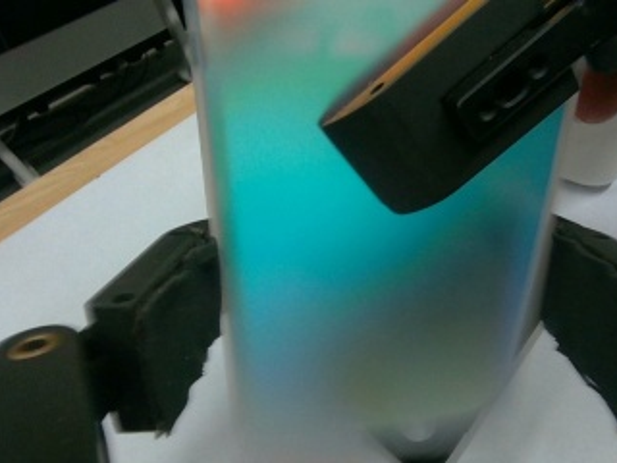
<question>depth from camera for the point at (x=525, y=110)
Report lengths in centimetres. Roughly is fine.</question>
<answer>~6cm</answer>
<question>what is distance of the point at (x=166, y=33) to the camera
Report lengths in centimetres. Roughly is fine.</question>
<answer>~171cm</answer>
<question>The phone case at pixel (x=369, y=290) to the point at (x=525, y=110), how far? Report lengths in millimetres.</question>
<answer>~48mm</answer>
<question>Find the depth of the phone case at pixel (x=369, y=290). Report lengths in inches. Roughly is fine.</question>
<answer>~4in</answer>
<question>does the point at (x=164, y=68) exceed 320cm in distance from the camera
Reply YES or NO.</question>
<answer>NO</answer>
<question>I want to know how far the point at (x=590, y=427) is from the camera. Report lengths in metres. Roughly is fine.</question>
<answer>~0.17m</answer>
